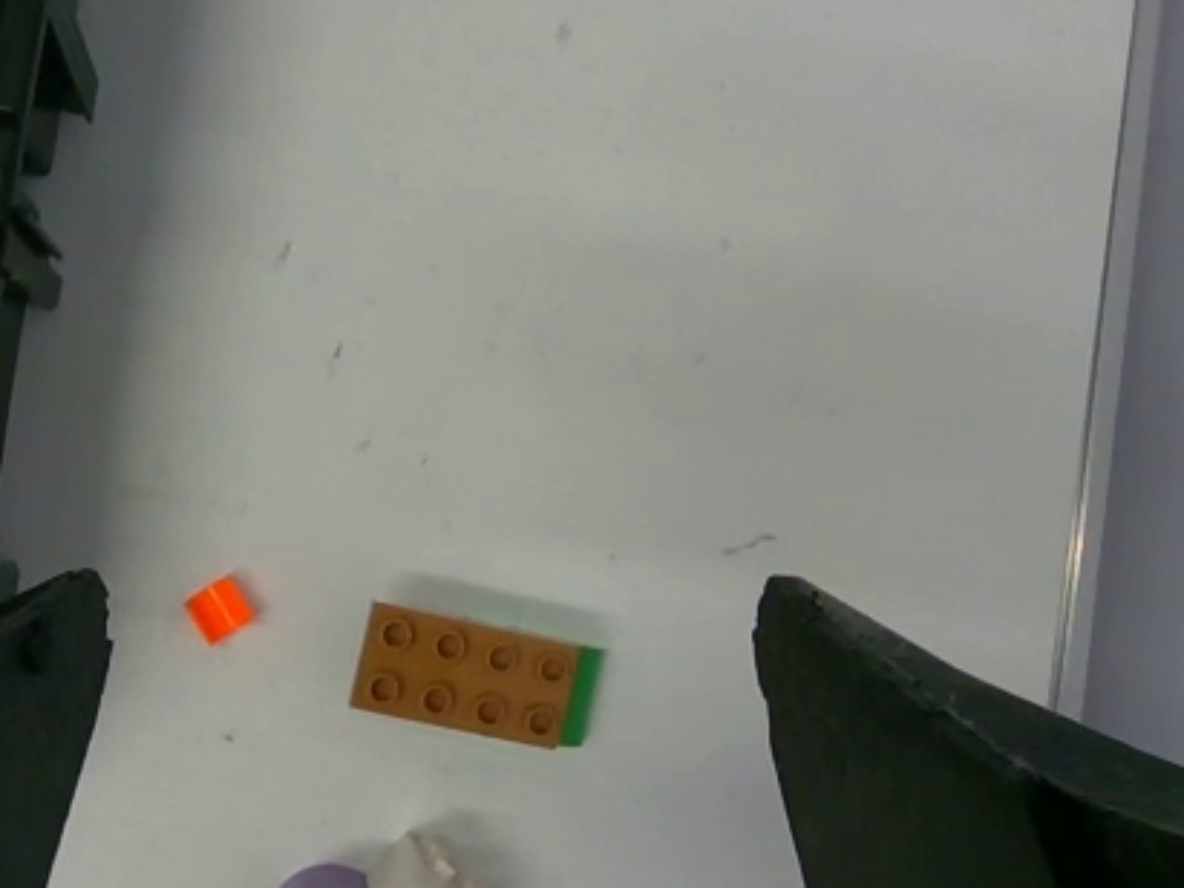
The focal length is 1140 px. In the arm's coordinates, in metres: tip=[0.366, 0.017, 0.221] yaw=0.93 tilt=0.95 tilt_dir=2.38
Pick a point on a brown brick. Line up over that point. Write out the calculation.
Brown brick: at (468, 673)
Spot straight below the gripper: (346, 558)
Error right in the image: about 0.035 m
Error up in the image: about -0.034 m
Image right, in the arm's axes = (cos(yaw), sin(yaw)) = (cos(0.93), sin(0.93)) = (0.598, 0.802)
Image up, in the arm's axes = (-sin(yaw), cos(yaw)) = (-0.802, 0.598)
Move = error right * image right + error up * image up = 0.035 * (0.598, 0.802) + (-0.034) * (-0.802, 0.598) = (0.048, 0.008) m
New position = tip + move = (0.366, 0.017) + (0.048, 0.008) = (0.414, 0.025) m
Distance to move = sqrt(0.048^2 + 0.008^2) = 0.049 m
Lined up before moving (within 0.02 m)? 0.049 >= 0.02, so no
